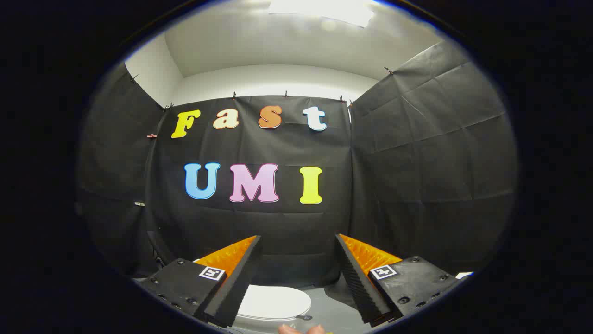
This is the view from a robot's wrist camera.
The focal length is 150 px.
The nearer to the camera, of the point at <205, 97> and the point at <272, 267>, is the point at <272, 267>.
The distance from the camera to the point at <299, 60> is 1.72 m.
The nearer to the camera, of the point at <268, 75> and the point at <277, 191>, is the point at <277, 191>.
